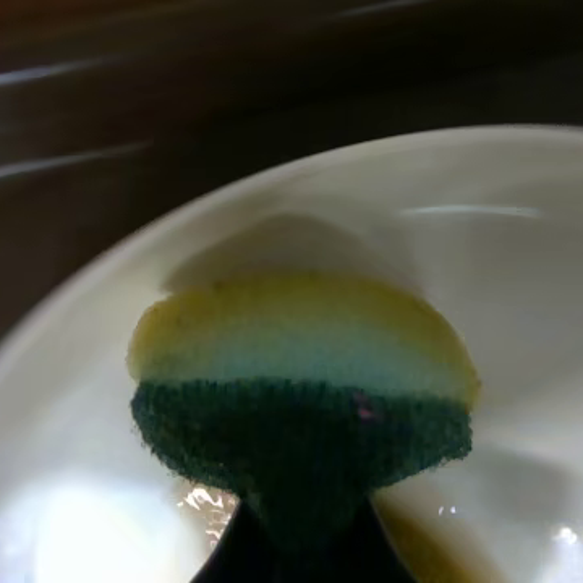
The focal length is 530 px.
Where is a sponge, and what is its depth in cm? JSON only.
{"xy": [303, 373], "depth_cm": 8.0}
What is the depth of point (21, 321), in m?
0.091
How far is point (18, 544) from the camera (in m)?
0.100
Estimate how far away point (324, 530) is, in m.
0.065
